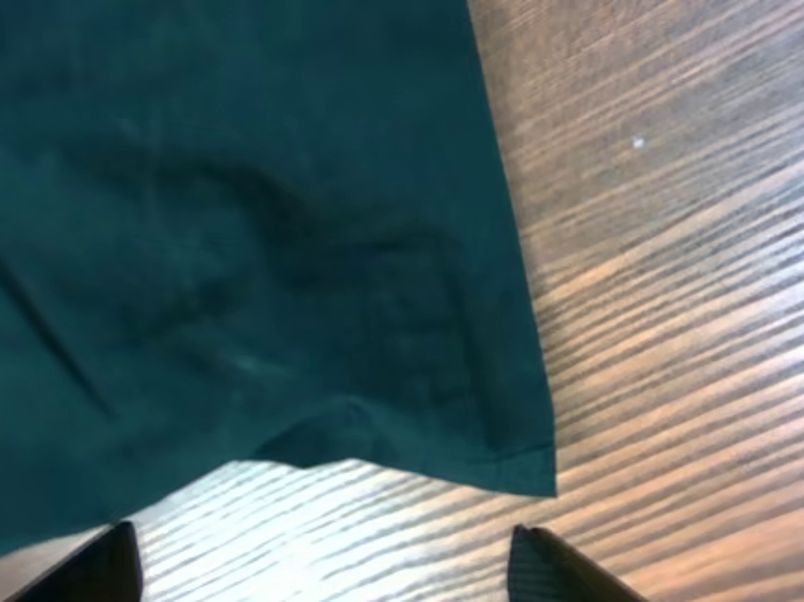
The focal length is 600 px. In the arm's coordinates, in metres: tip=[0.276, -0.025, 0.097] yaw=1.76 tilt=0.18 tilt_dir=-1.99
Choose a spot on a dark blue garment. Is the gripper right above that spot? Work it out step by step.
Dark blue garment: at (136, 256)
Where the gripper would land: (389, 335)
Offset right in the image ≈ -0.085 m
Offset up in the image ≈ 0.023 m
Image right, in the arm's axes = (cos(yaw), sin(yaw)) = (cos(1.76), sin(1.76)) = (-0.188, 0.982)
Image up, in the arm's axes = (-sin(yaw), cos(yaw)) = (-0.982, -0.188)
Move = offset right · image right + offset up · image up = -0.085 · (-0.188, 0.982) + 0.023 · (-0.982, -0.188) = (-0.007, -0.088) m
Goal = tip + move = (0.276, -0.025) + (-0.007, -0.088) = (0.269, -0.113) m
Length of the move = √((-0.007)² + (-0.088)²) = 0.088 m
Lined up (within 0.02 m)? 0.088 ≥ 0.02, so no
